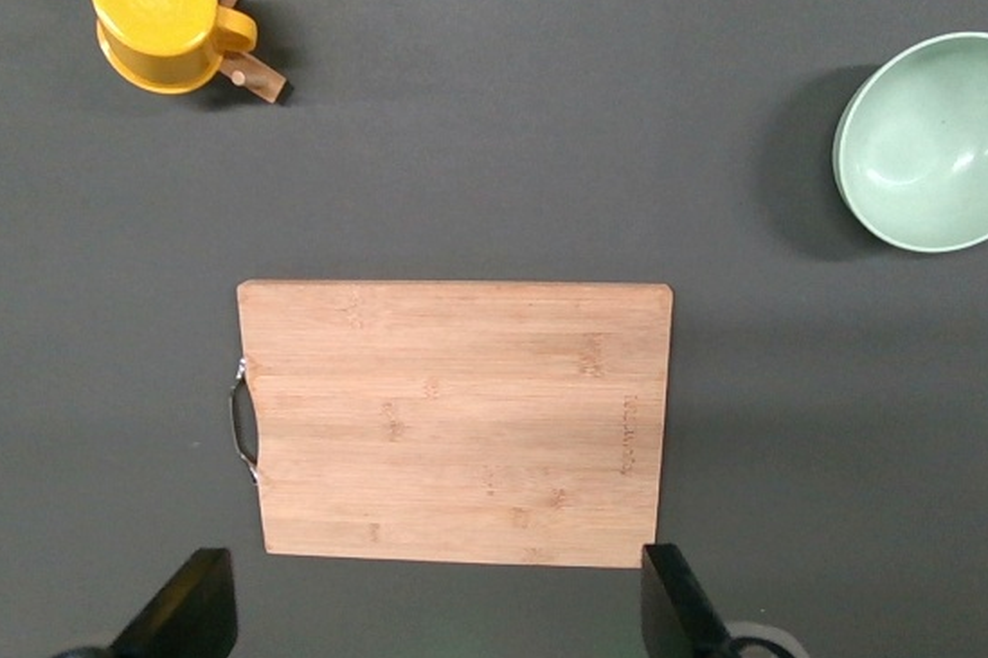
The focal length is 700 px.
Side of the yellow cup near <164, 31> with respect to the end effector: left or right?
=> left
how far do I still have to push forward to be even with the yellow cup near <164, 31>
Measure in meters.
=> 0.25m
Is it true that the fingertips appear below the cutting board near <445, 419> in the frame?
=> yes
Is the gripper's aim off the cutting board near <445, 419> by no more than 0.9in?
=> no
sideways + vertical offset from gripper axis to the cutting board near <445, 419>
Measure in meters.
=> 0.02m to the left; 0.04m down
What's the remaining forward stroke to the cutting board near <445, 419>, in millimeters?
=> 386mm
